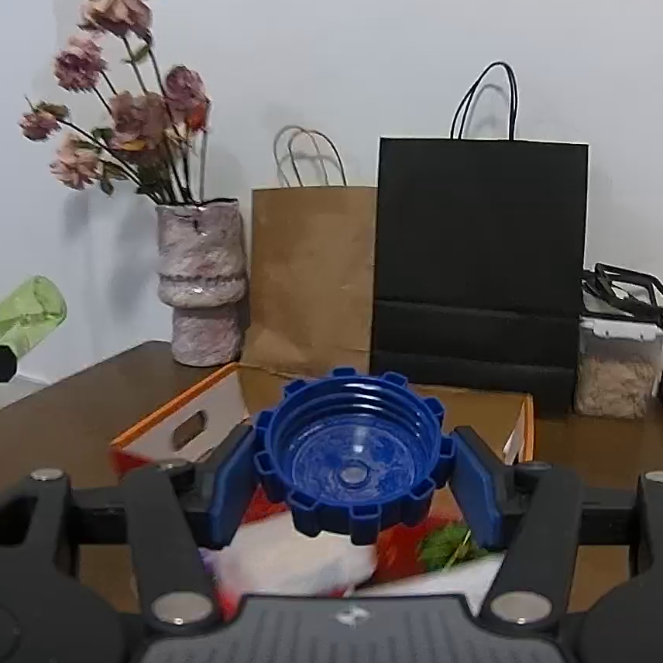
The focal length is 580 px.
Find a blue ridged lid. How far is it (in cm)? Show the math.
Position in the image: (351, 453)
Edges: (260, 482), (445, 433)
Size in pixels = √((445 − 260)² + (482 − 433)²) = 191 px
Real size ≈ 4.3 cm
Depth = focal length × real size / size in pixels = 580 × 4.3 / 191 = 13.1 cm
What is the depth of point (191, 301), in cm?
79.4
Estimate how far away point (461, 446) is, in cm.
12.2
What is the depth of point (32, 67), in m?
0.97
